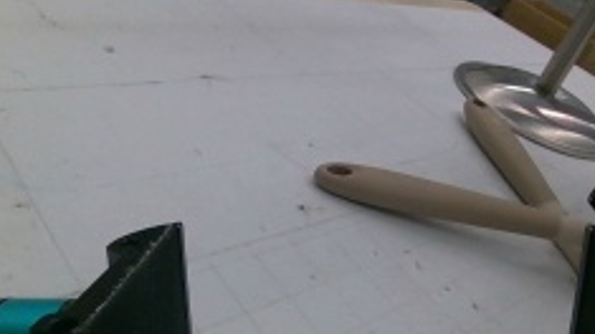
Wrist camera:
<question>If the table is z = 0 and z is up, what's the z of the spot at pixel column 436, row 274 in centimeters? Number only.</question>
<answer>0.0</answer>
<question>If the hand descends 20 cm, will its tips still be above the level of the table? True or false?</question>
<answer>False</answer>
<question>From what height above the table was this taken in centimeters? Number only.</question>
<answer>15.1</answer>
